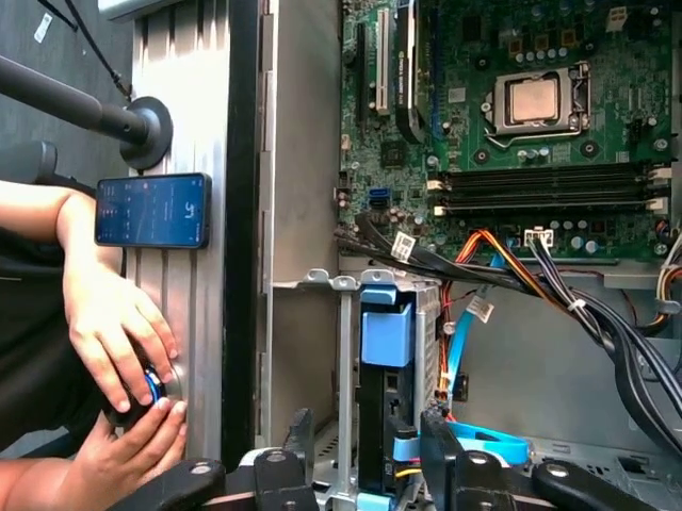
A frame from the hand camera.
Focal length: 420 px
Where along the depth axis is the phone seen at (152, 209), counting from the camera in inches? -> 18.0
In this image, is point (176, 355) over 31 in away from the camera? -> No.
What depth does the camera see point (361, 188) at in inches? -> 14.3
